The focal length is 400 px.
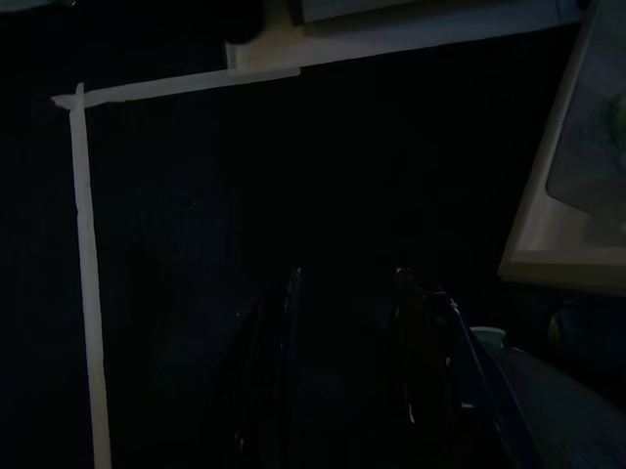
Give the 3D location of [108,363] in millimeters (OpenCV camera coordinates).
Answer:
(-264, 165, 498)

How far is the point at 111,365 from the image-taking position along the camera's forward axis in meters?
0.498

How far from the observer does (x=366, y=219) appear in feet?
1.610

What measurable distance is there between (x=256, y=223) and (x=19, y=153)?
0.343 m

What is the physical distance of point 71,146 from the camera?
0.526 meters

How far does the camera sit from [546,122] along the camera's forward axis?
0.473 meters

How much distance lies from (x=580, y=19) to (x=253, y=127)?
423 mm

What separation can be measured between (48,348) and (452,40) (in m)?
0.641

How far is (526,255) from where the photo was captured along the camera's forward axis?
42.5 centimetres

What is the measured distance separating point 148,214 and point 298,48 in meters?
0.287

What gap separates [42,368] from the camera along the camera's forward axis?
0.498 m

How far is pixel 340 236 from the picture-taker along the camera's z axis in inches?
19.30

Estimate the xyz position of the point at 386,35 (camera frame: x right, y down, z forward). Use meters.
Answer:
(0.087, -0.248, 0.496)

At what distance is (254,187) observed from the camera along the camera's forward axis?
1.642ft

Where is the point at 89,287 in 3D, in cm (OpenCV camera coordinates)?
(-29.2, 7.0, 50.7)

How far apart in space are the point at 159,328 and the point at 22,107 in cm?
35.9

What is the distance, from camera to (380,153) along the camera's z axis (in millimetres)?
494
